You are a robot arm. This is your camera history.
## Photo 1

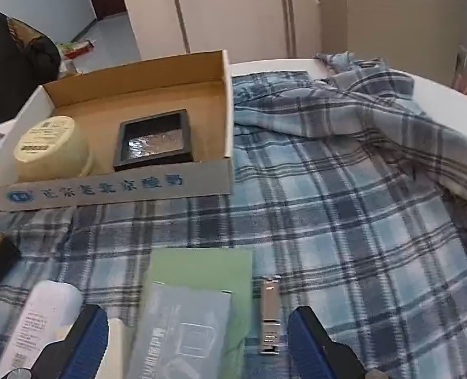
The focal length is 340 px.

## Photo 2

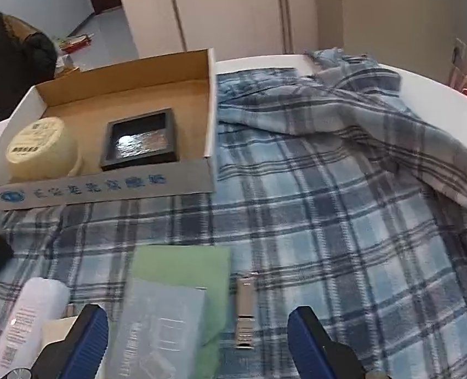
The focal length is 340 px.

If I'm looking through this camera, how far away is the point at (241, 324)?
18.9 centimetres
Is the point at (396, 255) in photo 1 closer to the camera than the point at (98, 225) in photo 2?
Yes
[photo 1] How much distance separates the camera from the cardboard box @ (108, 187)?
25.2 centimetres
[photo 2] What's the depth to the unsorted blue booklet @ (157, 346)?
16.2 centimetres
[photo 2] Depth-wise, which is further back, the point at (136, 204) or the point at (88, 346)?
The point at (136, 204)
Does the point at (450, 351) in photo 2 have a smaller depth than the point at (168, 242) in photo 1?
Yes
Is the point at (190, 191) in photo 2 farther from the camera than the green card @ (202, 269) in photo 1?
Yes
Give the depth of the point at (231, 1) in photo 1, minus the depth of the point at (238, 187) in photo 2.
117.5 centimetres
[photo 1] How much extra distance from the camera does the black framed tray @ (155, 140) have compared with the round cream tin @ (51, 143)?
4.8 centimetres
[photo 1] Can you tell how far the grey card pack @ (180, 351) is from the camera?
15.4 centimetres
